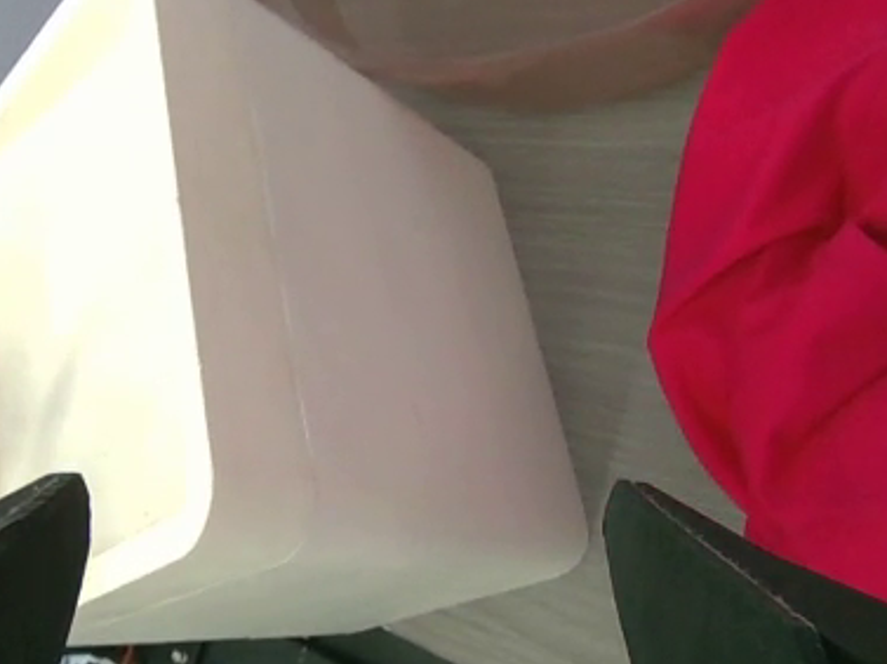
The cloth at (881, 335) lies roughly thirty-one centimetres from the fingertips.
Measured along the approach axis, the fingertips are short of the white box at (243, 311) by fifteen centimetres.
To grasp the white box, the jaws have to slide left.
